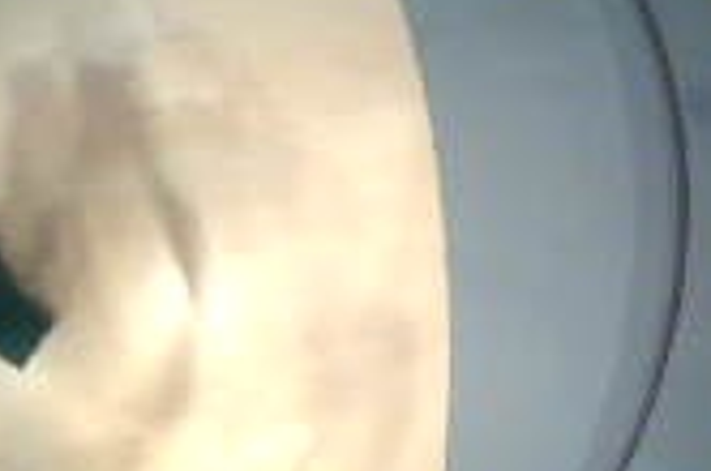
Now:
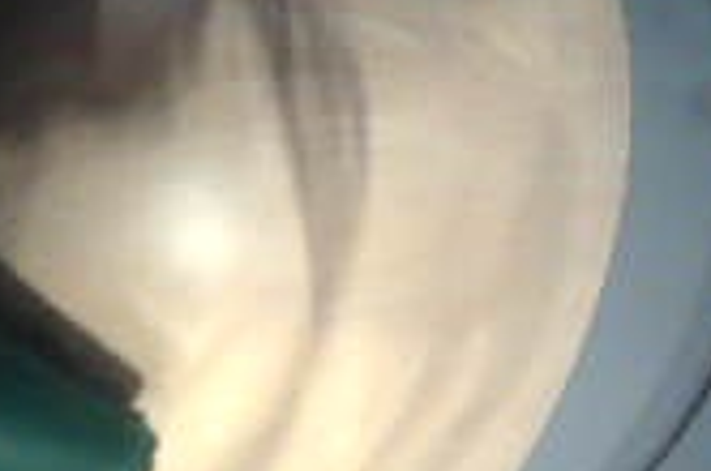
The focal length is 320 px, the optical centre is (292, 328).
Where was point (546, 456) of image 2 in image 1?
[531, 454]
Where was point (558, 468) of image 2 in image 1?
[546, 464]
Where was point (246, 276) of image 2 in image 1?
[125, 247]
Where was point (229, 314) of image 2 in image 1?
[120, 262]
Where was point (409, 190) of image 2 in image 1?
[190, 206]
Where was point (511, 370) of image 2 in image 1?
[331, 308]
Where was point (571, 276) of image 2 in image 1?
[365, 239]
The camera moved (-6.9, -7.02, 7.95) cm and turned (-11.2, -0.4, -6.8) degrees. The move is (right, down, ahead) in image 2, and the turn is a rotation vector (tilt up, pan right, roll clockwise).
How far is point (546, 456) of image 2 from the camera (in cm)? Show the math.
Match in image 1: (531, 454)
Lens distortion: too large to triangulate
Estimated depth: about 68.9 cm
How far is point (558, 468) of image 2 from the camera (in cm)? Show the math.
Match in image 1: (546, 464)
Lens distortion: too large to triangulate
Estimated depth: about 65.0 cm
